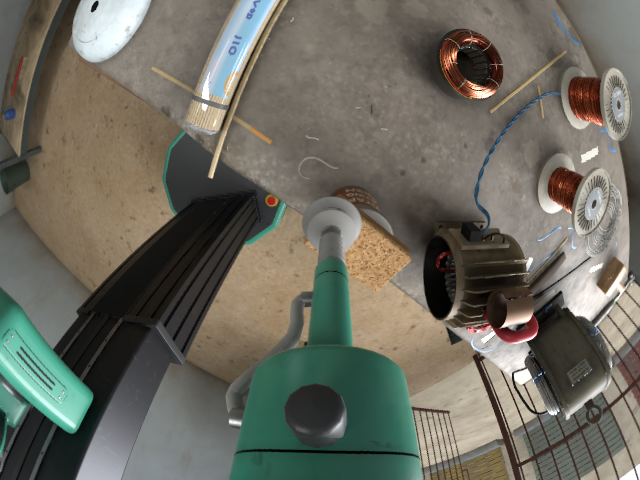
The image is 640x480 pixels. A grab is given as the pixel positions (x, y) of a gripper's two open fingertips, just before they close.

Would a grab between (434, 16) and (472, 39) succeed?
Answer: No

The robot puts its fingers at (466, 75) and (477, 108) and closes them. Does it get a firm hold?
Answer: Yes

